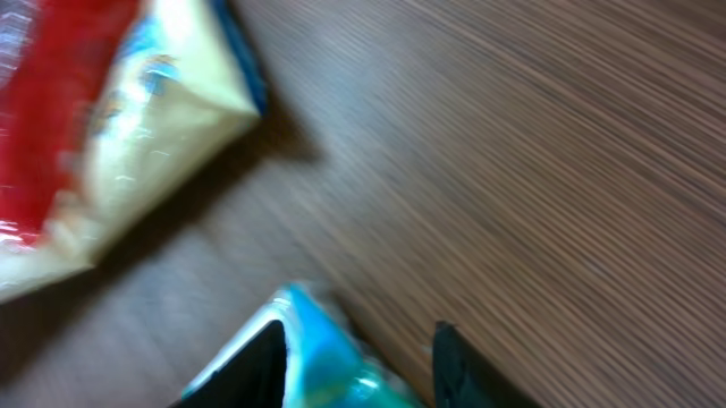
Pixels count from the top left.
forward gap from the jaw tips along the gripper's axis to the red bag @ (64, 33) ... 8 centimeters.
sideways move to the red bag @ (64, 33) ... Left 11 centimeters.
